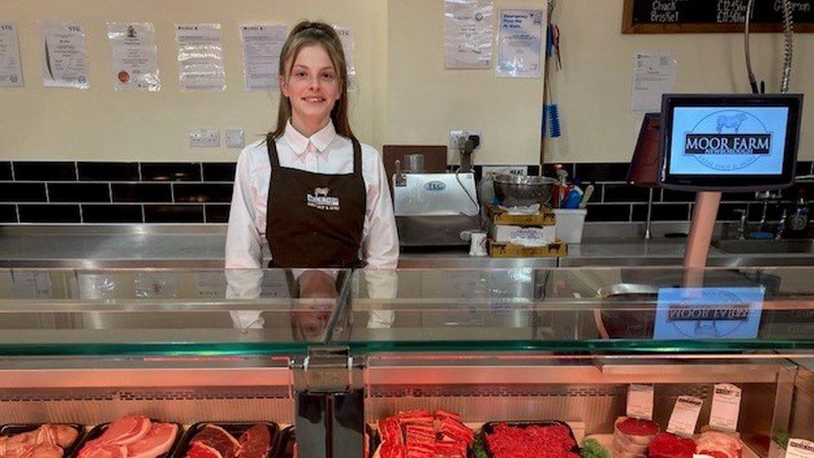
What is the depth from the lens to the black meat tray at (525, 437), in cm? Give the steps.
Edges: (483, 439), (576, 439)
Physical size parallel to the image plane ≈ 24.5 cm
Apparent size = 576 - 483 = 93 px
Focal length ≈ 620 px
Depth = focal length × physical size / apparent size = 620 × 24.5 / 93 = 163.3 cm
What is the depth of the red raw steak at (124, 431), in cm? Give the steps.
Edges: (99, 436), (151, 426)
Physical size parallel to the image plane ≈ 13.3 cm
Apparent size = √((151 - 99)² + (436 - 426)²) = 53 px
Depth = focal length × physical size / apparent size = 620 × 13.3 / 53 = 155.6 cm
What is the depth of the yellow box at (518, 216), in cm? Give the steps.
Edges: (489, 216), (555, 216)
Physical size parallel to the image plane ≈ 33.5 cm
Apparent size = 555 - 489 = 66 px
Depth = focal length × physical size / apparent size = 620 × 33.5 / 66 = 314.7 cm
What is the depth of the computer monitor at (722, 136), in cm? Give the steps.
Edges: (661, 142), (799, 142)
Physical size parallel to the image plane ≈ 37.5 cm
Apparent size = 799 - 661 = 138 px
Depth = focal length × physical size / apparent size = 620 × 37.5 / 138 = 168.5 cm
